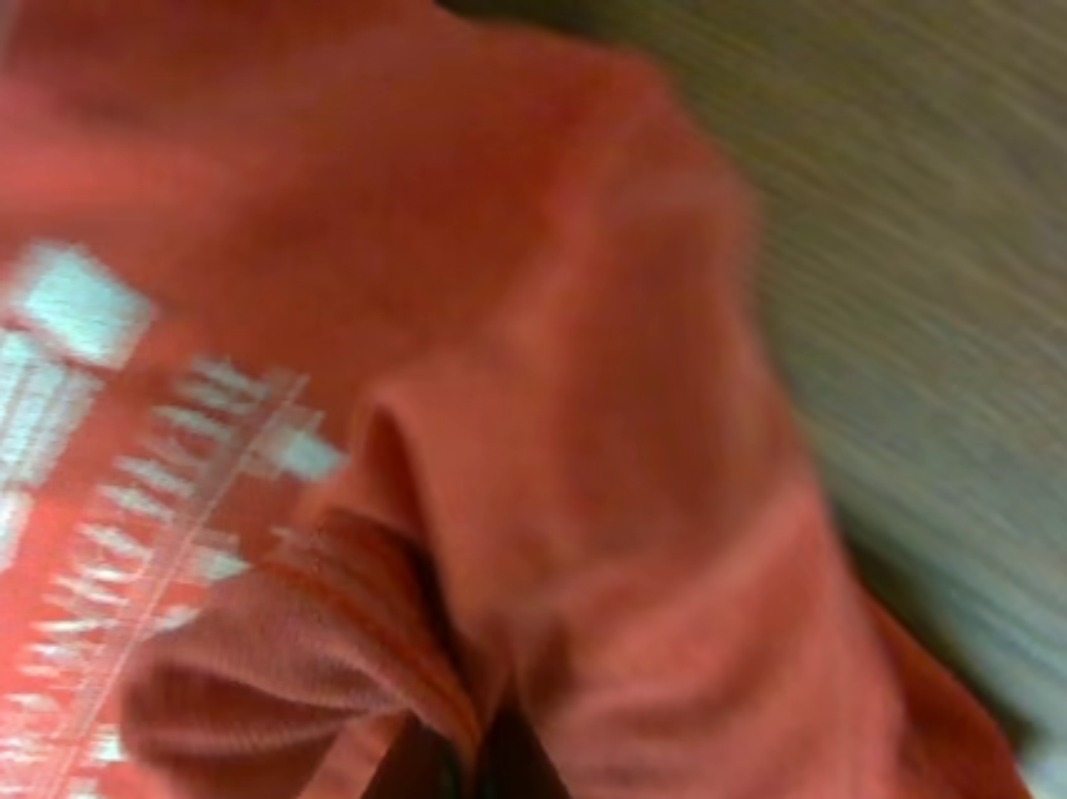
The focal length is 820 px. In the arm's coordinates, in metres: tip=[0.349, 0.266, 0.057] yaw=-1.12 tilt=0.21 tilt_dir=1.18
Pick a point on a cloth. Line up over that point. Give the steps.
Cloth: pixel (311, 442)
Where the gripper would land: (513, 534)
Offset right in the image ≈ -0.023 m
Offset up in the image ≈ 0.030 m
Image right, in the arm's axes = (cos(yaw), sin(yaw)) = (cos(-1.12), sin(-1.12)) = (0.436, -0.900)
Image up, in the arm's axes = (-sin(yaw), cos(yaw)) = (0.900, 0.436)
Move = offset right * image right + offset up * image up = -0.023 * (0.436, -0.900) + 0.030 * (0.900, 0.436) = (0.017, 0.034) m
Goal = tip + move = (0.349, 0.266) + (0.017, 0.034) = (0.366, 0.300) m
Length of the move = sqrt(0.017^2 + 0.034^2) = 0.038 m
Lined up to begin with (within 0.02 m)? 0.038 >= 0.02, so no
